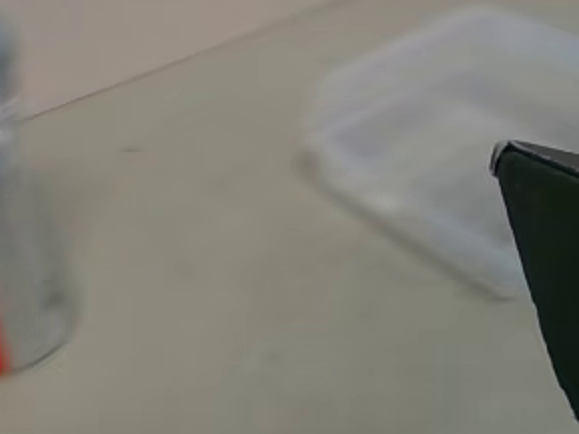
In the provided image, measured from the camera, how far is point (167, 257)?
276mm

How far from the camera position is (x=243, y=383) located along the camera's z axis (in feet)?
0.777

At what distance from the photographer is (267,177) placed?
1.007 feet

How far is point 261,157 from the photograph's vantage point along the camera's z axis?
0.317 metres

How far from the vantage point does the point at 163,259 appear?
27.5cm

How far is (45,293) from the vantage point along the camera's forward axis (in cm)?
24.5

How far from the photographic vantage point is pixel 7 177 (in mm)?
222

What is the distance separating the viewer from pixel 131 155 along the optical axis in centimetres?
32.1

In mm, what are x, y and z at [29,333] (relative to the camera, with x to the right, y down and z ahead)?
(-80, 36, 240)

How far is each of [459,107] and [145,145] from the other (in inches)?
5.10

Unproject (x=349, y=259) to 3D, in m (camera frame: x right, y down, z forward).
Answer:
(0.019, 0.014, 0.276)

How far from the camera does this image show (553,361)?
0.316 ft

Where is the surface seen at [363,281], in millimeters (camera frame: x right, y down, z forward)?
(23, 20, 268)
